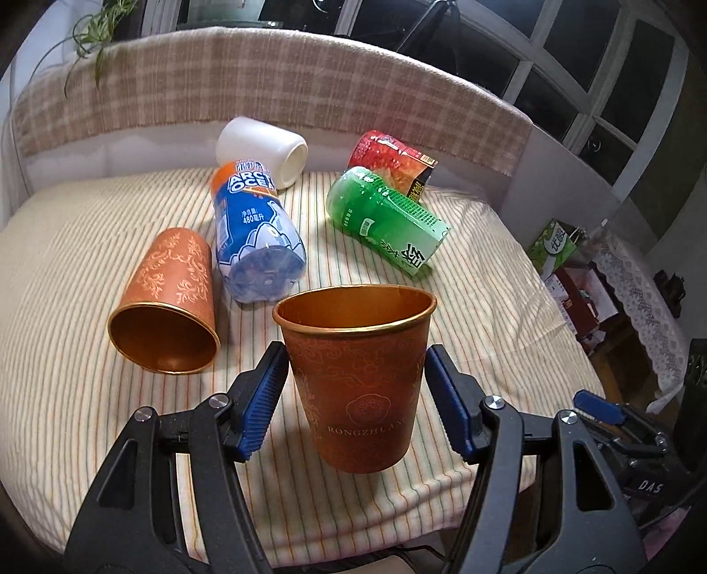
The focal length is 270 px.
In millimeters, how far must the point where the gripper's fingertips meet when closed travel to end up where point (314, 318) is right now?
25

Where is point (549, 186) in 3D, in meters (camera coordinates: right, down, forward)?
(0.468, -0.225, 0.504)

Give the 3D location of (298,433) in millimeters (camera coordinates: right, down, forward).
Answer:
(-36, 98, 152)

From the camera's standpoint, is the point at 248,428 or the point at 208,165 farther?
the point at 208,165

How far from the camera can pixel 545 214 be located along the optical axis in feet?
1.925

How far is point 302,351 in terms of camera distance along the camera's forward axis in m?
0.096

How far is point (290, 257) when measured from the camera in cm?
17.9

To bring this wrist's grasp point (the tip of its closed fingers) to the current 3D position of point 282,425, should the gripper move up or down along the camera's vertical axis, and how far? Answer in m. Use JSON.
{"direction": "down", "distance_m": 0.058}

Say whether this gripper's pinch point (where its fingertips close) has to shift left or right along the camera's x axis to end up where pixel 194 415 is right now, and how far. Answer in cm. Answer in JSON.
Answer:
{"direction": "left", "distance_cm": 5.0}

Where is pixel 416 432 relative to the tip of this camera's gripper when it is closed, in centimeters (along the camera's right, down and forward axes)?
(4.5, 7.5, 4.0)

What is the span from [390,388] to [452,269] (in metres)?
0.231

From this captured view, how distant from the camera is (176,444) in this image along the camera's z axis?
0.061m

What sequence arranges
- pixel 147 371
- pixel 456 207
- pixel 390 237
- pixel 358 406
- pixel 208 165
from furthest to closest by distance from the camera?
pixel 456 207
pixel 208 165
pixel 390 237
pixel 147 371
pixel 358 406

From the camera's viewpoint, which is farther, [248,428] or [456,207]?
[456,207]

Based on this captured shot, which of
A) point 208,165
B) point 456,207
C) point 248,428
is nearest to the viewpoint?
point 248,428

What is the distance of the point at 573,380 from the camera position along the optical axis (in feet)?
0.749

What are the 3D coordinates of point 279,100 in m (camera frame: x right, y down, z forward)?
(-0.096, -0.229, 0.284)

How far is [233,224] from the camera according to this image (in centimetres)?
17.1

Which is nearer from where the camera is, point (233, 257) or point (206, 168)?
point (233, 257)

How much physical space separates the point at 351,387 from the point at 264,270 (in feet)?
0.359

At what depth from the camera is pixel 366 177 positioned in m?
0.254

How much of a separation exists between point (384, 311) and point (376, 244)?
0.138m

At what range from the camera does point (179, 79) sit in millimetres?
214

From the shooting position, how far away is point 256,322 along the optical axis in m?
0.195

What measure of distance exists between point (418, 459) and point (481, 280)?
0.213m

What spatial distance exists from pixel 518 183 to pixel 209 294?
1.970 ft

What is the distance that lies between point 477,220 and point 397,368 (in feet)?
1.161
